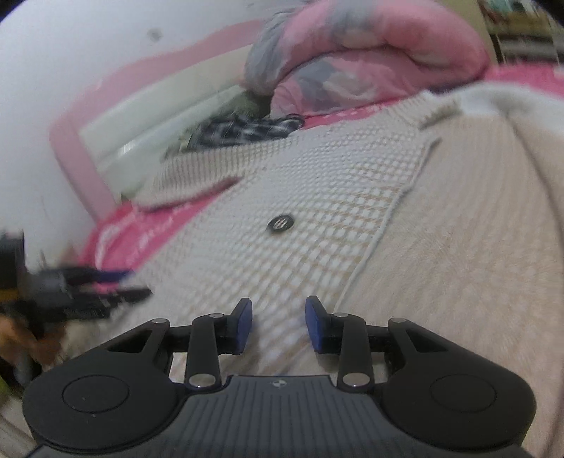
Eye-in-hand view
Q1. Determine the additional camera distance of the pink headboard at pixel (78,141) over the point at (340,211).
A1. around 0.564 metres

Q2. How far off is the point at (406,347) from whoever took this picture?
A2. around 0.070 metres

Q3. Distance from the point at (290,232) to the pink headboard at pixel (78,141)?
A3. around 1.092 metres

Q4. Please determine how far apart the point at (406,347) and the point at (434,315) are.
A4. around 0.062 metres

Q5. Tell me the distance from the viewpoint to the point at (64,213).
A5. around 0.858 metres

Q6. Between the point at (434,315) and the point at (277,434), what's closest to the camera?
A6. the point at (277,434)

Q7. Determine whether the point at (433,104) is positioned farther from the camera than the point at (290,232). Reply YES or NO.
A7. YES

